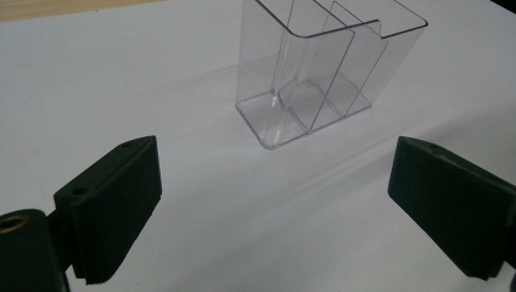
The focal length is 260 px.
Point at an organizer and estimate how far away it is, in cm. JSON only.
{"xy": [325, 48], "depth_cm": 14.7}
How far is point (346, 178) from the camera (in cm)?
20.7
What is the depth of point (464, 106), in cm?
28.1
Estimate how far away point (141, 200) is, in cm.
8.2
